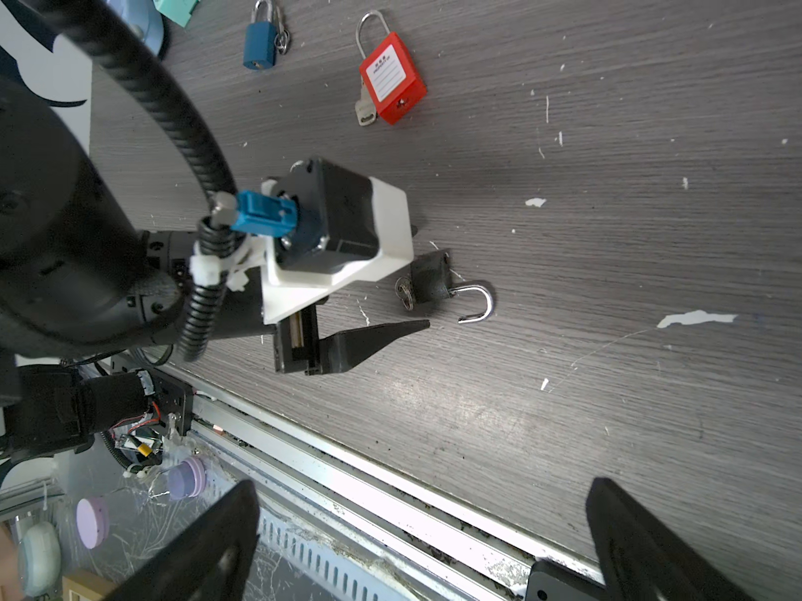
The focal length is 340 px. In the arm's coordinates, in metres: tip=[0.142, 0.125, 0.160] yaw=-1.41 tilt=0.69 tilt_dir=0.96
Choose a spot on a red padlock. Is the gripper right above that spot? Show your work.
Red padlock: at (389, 73)
Spot straight below the gripper: (538, 382)
Gap right in the picture ≈ -0.105 m
Gap up in the picture ≈ 0.214 m
Picture right, in the arm's axes = (cos(yaw), sin(yaw)) = (cos(-1.41), sin(-1.41)) = (0.160, -0.987)
Picture up, in the arm's axes = (-sin(yaw), cos(yaw)) = (0.987, 0.160)
Move = gap right · picture right + gap up · picture up = -0.105 · (0.160, -0.987) + 0.214 · (0.987, 0.160) = (0.194, 0.138) m
New position = tip + move = (0.142, 0.125) + (0.194, 0.138) = (0.336, 0.263) m
Length of the move = √(0.194² + 0.138²) = 0.238 m
Lined up (within 0.02 m)? 0.238 ≥ 0.02, so no
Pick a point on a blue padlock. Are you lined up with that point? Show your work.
Blue padlock: at (262, 30)
Spot straight below the gripper: (538, 382)
Gap right in the picture ≈ -0.258 m
Gap up in the picture ≈ 0.302 m
Picture right, in the arm's axes = (cos(yaw), sin(yaw)) = (cos(-1.41), sin(-1.41)) = (0.160, -0.987)
Picture up, in the arm's axes = (-sin(yaw), cos(yaw)) = (0.987, 0.160)
Move = gap right · picture right + gap up · picture up = -0.258 · (0.160, -0.987) + 0.302 · (0.987, 0.160) = (0.257, 0.303) m
New position = tip + move = (0.142, 0.125) + (0.257, 0.303) = (0.399, 0.428) m
Length of the move = √(0.257² + 0.303²) = 0.397 m
Lined up (within 0.02 m)? 0.397 ≥ 0.02, so no
